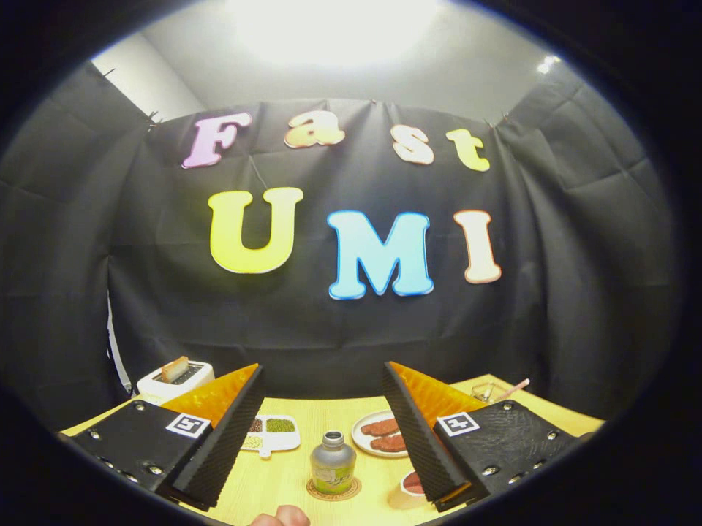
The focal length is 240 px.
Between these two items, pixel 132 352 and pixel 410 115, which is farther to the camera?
pixel 410 115

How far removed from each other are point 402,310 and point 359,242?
27.1cm

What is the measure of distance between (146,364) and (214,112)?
4.203 ft

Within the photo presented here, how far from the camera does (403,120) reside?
0.895 meters

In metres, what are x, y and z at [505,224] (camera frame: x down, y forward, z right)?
(-0.192, 0.858, 0.663)

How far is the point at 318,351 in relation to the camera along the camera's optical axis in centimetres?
64.7

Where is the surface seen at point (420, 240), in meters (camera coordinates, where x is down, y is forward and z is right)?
(-0.084, 0.758, 0.226)

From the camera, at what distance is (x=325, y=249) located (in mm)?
703

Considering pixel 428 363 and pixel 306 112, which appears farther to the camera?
pixel 306 112

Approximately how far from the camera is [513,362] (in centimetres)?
74.8

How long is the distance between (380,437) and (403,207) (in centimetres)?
75.2

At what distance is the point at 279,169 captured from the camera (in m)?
0.744

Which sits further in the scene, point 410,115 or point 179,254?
point 410,115

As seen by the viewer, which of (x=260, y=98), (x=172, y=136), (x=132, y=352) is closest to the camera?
(x=132, y=352)

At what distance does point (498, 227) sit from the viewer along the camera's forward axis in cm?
84.6

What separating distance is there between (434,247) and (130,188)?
4.010 ft

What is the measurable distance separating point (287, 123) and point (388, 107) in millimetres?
499

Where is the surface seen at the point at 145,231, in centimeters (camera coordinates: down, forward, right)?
(-14.2, 61.1, -72.0)

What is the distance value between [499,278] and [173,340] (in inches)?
46.75

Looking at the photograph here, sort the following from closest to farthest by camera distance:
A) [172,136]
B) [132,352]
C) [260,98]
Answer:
[132,352] → [172,136] → [260,98]

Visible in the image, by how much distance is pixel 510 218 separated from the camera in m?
0.871

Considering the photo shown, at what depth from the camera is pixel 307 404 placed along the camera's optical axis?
51.5cm

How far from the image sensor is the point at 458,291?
0.755 m
